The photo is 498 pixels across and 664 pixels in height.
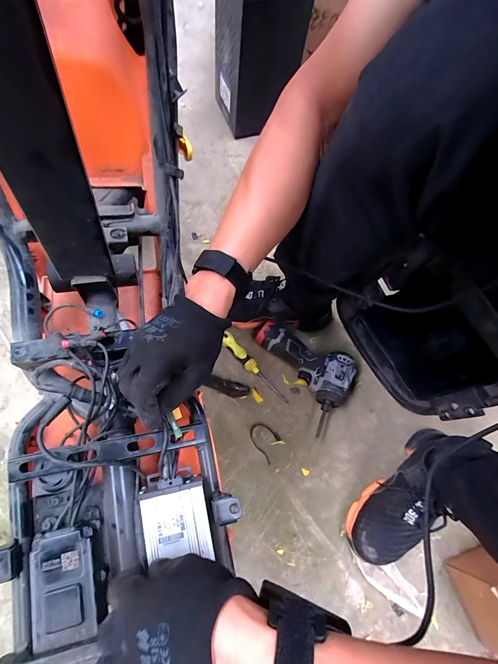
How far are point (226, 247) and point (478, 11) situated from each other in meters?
0.206

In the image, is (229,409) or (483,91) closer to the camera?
(483,91)

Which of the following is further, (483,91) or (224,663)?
(483,91)

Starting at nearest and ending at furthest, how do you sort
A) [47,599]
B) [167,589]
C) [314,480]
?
[167,589] < [47,599] < [314,480]

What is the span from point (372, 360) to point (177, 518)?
19.59 inches

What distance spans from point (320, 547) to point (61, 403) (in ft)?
1.577

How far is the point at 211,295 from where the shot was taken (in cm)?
29.6

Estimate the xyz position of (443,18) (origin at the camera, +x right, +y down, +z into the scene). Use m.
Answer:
(0.111, -0.178, 0.206)

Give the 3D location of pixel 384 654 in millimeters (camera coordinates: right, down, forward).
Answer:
(78, 187, 152)

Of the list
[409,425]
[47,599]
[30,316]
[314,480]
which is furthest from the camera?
[409,425]

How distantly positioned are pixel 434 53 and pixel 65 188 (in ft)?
0.848

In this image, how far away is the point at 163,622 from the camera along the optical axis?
16.7 centimetres

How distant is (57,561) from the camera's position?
23.4 cm

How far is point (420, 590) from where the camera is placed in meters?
0.463

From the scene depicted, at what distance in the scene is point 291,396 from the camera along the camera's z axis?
0.584m

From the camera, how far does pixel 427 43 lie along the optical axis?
206 mm

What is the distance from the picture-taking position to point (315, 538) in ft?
1.554

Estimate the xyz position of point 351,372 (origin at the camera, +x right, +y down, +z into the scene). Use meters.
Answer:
(0.193, 0.084, 0.569)

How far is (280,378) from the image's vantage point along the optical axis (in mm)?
596

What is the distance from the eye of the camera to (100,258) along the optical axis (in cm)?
29.7

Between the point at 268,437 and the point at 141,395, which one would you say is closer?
the point at 141,395

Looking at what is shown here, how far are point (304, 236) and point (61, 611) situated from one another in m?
0.463

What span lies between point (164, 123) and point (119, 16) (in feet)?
0.614
